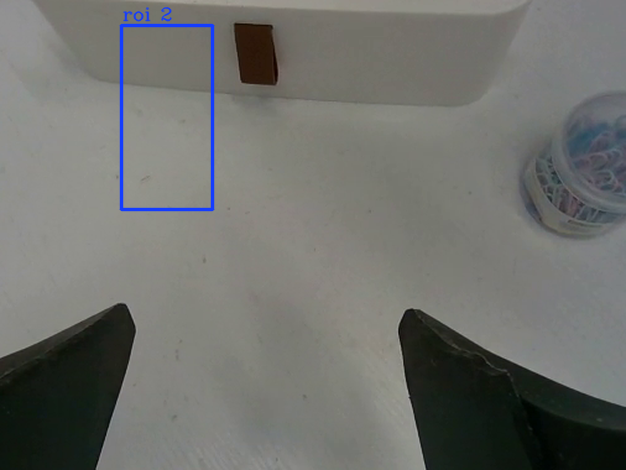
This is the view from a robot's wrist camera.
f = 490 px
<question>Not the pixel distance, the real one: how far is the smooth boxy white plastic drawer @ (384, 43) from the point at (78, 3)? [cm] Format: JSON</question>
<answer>{"result_cm": 16.4}</answer>
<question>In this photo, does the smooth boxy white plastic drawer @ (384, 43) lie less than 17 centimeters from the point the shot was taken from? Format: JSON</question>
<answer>{"result": false}</answer>
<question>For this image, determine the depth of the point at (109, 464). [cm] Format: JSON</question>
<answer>{"result_cm": 24.6}</answer>
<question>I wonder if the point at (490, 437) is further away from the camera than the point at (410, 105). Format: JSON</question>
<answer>{"result": false}</answer>
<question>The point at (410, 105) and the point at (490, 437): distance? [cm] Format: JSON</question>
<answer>{"result_cm": 25.1}</answer>
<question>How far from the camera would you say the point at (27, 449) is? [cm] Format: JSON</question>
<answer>{"result_cm": 8.5}</answer>
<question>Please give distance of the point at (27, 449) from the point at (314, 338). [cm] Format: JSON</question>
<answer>{"result_cm": 18.8}</answer>
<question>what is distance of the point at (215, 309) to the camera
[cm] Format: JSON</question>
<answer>{"result_cm": 27.2}</answer>
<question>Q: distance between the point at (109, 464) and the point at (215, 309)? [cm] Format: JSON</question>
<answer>{"result_cm": 10.1}</answer>
